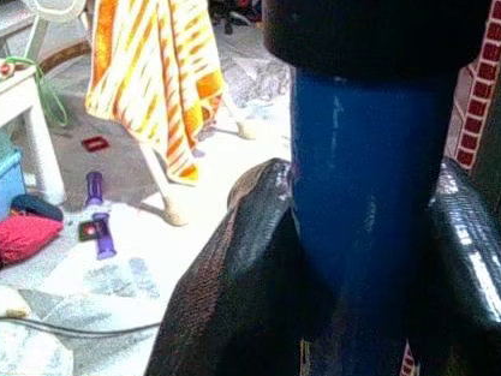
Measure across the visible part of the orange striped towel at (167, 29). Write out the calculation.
Real span ≈ 32.7 cm
Edges: (90, 27), (212, 31)
Apparent span = sqrt((212 - 90)^2 + (31 - 27)^2) = 122 px
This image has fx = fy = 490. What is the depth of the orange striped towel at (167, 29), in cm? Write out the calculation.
Distance = focal length * real span / apparent span = 490 * 32.7 / 122 = 131.3 cm
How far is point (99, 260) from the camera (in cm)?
119.6
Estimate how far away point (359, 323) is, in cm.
7.3
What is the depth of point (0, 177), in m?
1.22
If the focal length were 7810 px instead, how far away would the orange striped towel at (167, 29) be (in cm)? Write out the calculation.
Distance = focal length * real span / apparent span = 7810 * 32.7 / 122 = 2093.3 cm
